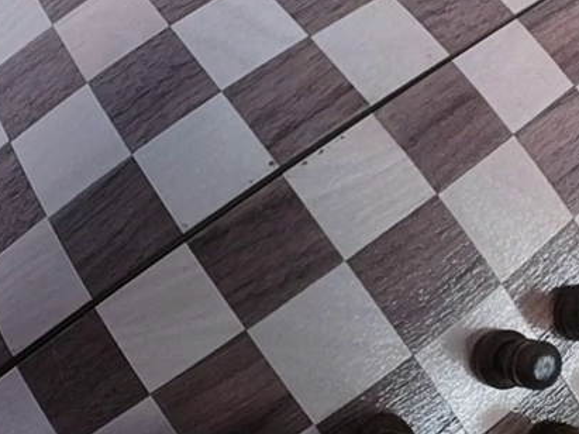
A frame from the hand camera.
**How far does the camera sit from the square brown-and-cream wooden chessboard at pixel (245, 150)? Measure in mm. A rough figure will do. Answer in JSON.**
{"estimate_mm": 133}

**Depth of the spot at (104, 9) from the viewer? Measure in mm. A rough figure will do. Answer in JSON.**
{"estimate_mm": 146}

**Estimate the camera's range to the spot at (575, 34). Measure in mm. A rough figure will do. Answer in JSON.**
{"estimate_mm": 139}

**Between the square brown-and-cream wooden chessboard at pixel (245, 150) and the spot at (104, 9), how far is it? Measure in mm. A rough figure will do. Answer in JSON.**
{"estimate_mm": 71}

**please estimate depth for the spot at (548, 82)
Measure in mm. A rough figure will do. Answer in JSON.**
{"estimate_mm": 135}

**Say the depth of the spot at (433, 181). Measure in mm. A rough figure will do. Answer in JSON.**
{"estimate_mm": 130}

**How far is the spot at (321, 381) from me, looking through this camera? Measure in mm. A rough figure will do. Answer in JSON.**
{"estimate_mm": 120}

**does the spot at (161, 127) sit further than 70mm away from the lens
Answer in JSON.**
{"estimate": true}

